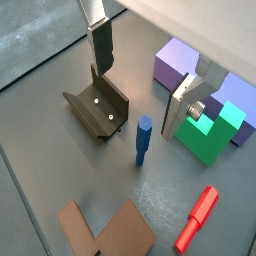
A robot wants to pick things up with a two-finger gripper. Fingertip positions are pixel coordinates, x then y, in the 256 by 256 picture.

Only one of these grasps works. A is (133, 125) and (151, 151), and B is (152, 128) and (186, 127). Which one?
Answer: A

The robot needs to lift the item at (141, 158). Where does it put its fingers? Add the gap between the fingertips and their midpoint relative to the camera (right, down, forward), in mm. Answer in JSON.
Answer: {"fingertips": [[130, 134], [157, 140]], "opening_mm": 44, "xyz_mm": [30, 11, 252]}

